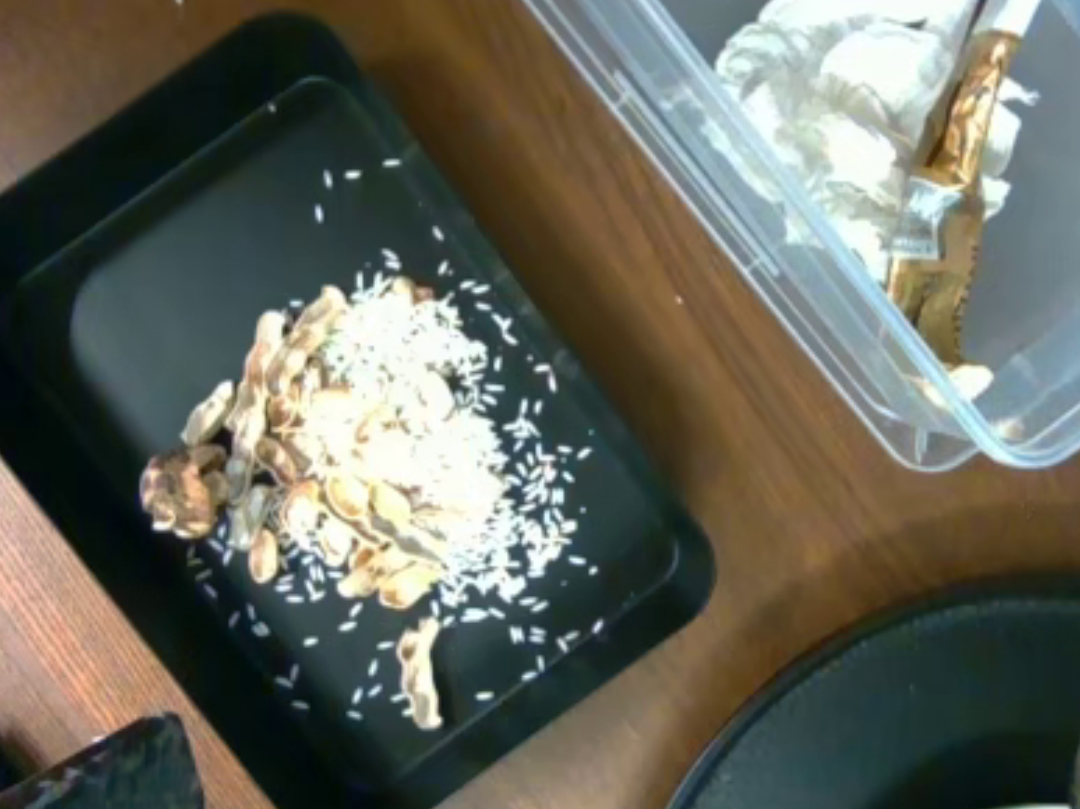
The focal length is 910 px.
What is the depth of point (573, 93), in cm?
37.2
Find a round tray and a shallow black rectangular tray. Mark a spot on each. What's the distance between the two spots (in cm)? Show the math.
Round tray: pixel (911, 729), depth ≈ 38.5 cm
Shallow black rectangular tray: pixel (87, 297), depth ≈ 35.8 cm
Offset across the image ≈ 38.1 cm
Depth offset = 38.5 - 35.8 = 2.7 cm
Total distance = sqrt(offset across the image^2 + depth offset^2) = sqrt(38.1^2 + 2.7^2) = 38.2 cm
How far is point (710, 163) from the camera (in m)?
0.362
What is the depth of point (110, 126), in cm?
32.9
